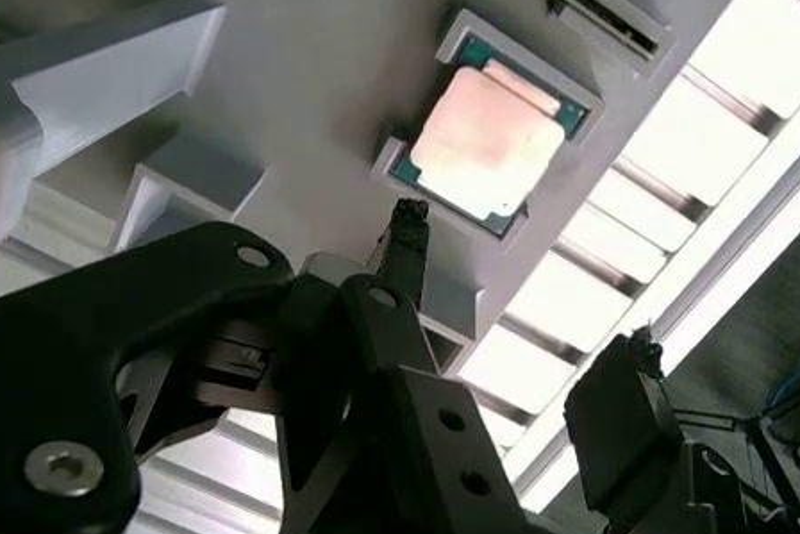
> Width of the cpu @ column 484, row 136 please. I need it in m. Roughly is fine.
0.04
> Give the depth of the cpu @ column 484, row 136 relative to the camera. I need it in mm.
240
